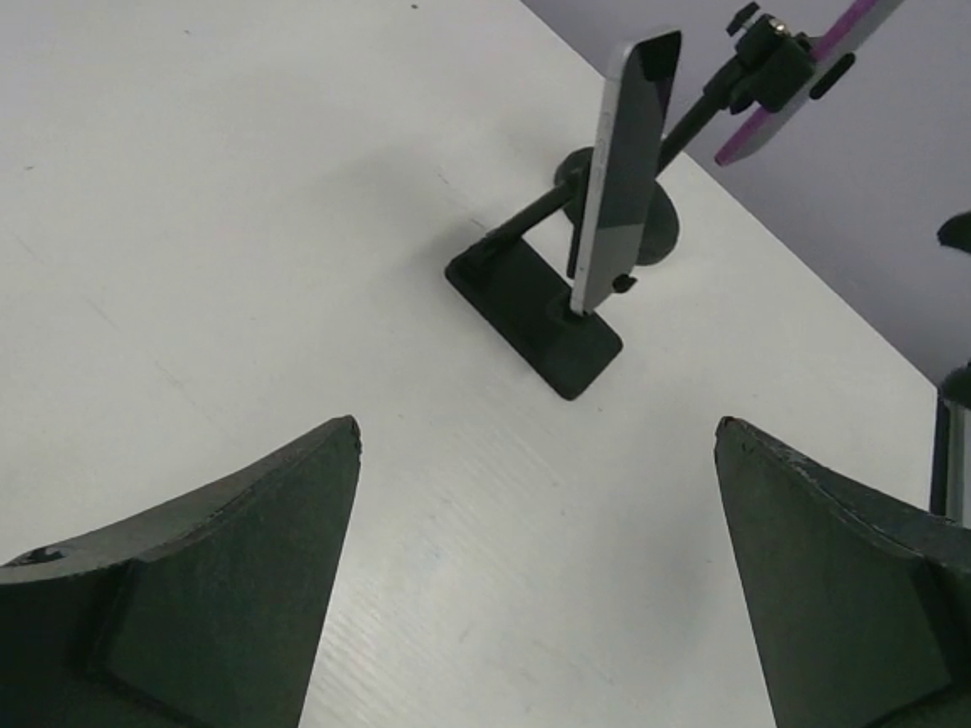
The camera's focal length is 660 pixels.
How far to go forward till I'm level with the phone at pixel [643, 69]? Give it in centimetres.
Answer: 20.9 cm
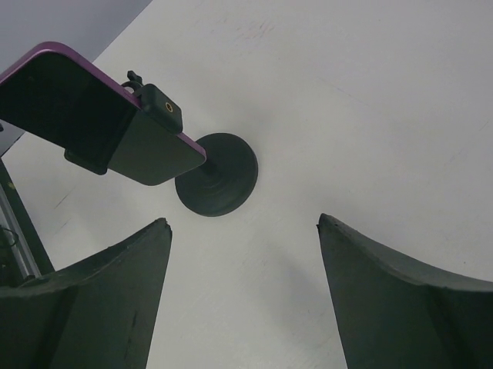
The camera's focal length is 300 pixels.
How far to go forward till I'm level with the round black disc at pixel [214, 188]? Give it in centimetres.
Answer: 15.0 cm
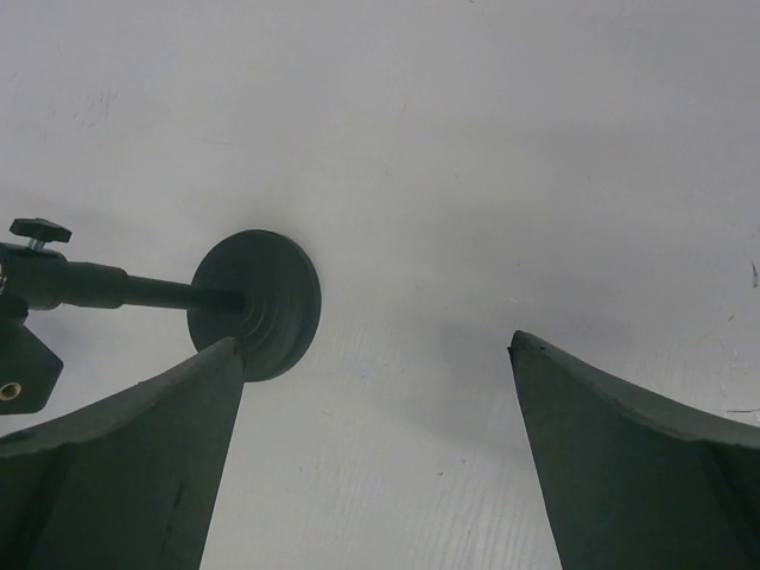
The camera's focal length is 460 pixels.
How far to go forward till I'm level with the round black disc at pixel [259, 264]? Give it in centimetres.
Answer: 14.4 cm
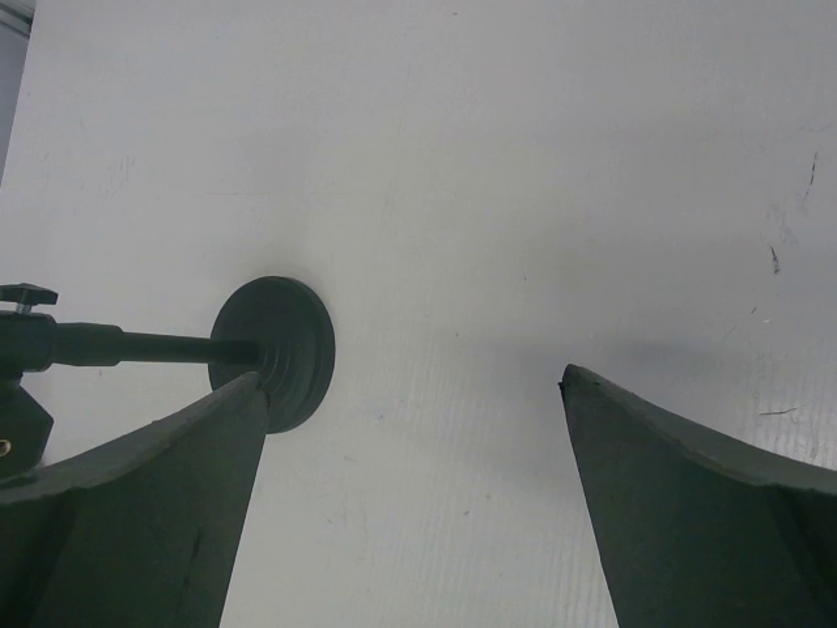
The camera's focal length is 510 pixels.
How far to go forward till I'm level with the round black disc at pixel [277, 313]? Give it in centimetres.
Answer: 14.6 cm
